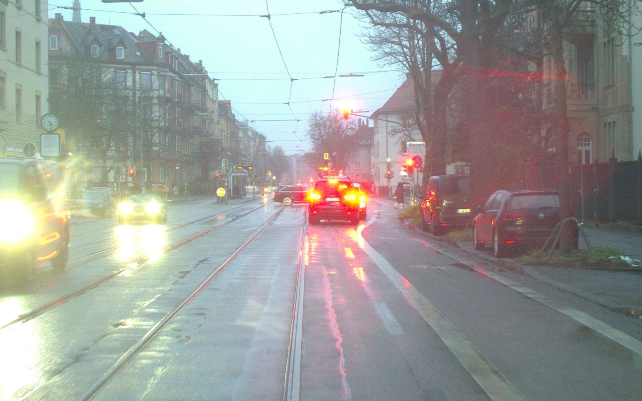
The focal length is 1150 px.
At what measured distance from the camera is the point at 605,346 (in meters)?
11.1

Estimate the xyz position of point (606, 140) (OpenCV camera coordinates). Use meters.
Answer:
(14.60, -2.85, 58.14)

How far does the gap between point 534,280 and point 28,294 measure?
321 inches

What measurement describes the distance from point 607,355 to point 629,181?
76.9 ft

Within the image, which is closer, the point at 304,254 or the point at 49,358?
the point at 49,358

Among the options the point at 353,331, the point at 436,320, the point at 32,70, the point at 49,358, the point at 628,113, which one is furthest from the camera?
the point at 32,70

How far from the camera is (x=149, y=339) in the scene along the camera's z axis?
11.2 m

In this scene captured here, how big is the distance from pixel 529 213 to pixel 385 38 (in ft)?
104

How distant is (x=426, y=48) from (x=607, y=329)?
38.4 m

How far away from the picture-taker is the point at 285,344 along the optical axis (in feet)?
35.2

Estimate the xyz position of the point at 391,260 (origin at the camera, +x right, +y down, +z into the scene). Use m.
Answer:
(1.42, 1.25, 22.47)

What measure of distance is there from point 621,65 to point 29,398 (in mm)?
51552

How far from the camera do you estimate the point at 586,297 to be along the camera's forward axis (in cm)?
1614

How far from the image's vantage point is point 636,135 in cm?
5372

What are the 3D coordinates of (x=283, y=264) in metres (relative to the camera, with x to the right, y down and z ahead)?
(-0.65, 1.22, 20.70)

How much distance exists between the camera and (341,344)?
1071 cm

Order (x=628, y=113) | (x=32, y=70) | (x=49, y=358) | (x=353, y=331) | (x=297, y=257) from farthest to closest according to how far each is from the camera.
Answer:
(x=32, y=70)
(x=628, y=113)
(x=297, y=257)
(x=353, y=331)
(x=49, y=358)

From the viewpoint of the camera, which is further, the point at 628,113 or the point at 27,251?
the point at 628,113

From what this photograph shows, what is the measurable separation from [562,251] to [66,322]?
1098 centimetres

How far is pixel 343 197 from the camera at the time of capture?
42.7 metres

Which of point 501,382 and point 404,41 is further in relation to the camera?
point 404,41

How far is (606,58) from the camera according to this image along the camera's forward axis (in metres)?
58.4

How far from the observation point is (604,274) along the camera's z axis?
1958cm
